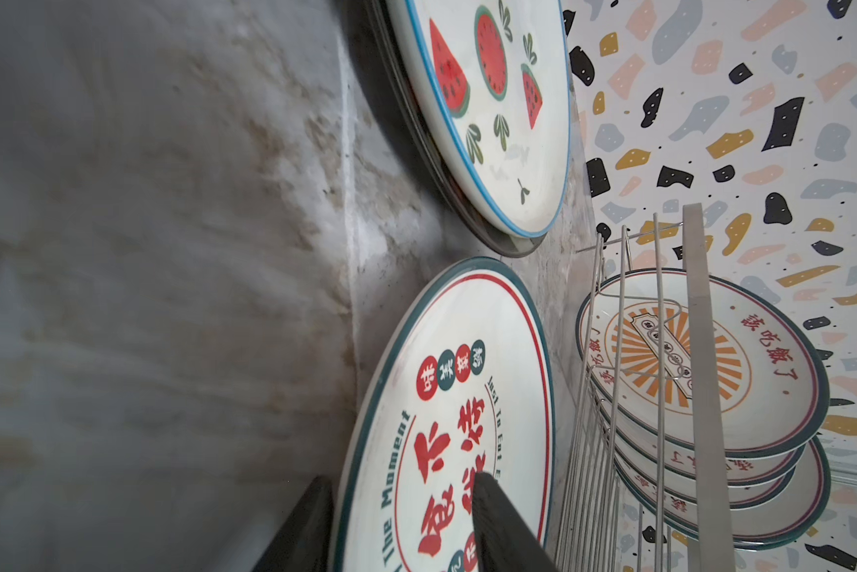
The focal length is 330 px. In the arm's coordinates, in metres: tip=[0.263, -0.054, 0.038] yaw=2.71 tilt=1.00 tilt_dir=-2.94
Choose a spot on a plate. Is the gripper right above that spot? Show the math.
Plate: at (455, 415)
Going straight down, the gripper lands at: (354, 481)
Gap right in the picture ≈ 0.074 m
Gap up in the picture ≈ 0.003 m
Picture right, in the arm's axes = (cos(yaw), sin(yaw)) = (cos(2.71), sin(2.71)) = (-0.908, 0.418)
Picture up, in the arm's axes = (-sin(yaw), cos(yaw)) = (-0.418, -0.908)
Move = gap right × picture right + gap up × picture up = 0.074 × (-0.908, 0.418) + 0.003 × (-0.418, -0.908) = (-0.068, 0.028) m
New position = tip + move = (0.263, -0.054) + (-0.068, 0.028) = (0.195, -0.026) m
Length of the move = √((-0.068)² + 0.028²) = 0.074 m
Lined up (within 0.02 m)? 0.074 ≥ 0.02, so no
